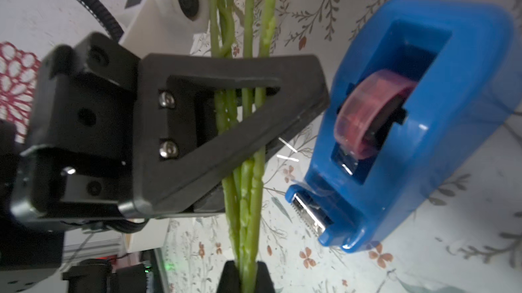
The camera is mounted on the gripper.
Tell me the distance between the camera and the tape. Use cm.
9.7 centimeters
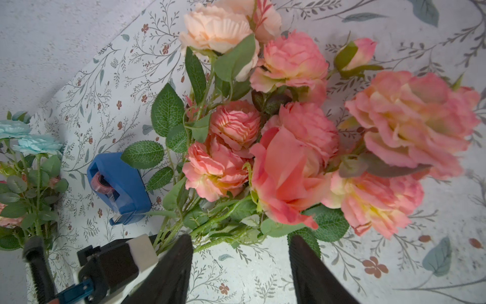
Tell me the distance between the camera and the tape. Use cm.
27.2 centimeters
